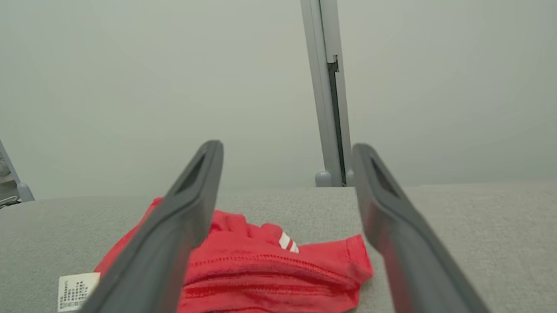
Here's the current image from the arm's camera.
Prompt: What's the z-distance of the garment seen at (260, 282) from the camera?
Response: 7.9 inches

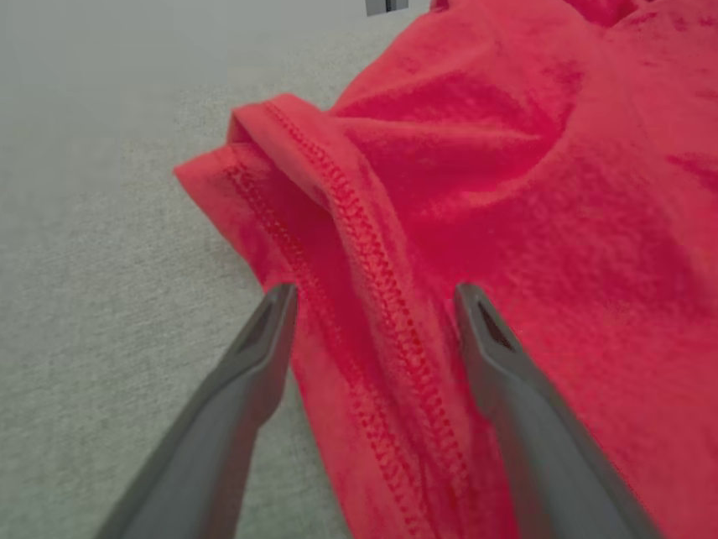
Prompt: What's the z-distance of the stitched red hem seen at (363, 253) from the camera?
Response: 4.0 inches

